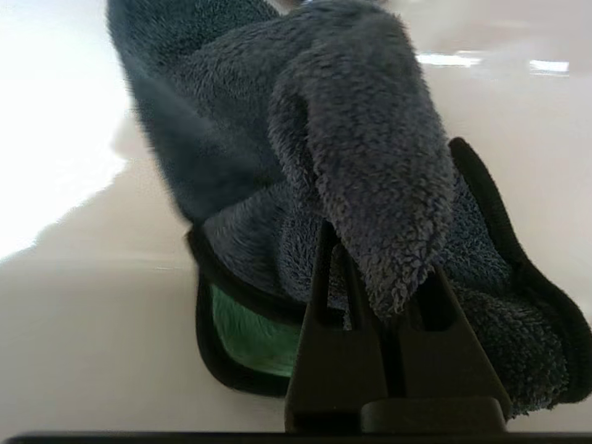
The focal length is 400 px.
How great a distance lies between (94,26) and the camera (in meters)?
0.186

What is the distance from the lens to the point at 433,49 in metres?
0.178

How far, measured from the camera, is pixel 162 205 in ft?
0.678

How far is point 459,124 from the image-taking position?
182 mm

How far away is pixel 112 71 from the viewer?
0.635ft

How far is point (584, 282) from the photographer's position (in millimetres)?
186
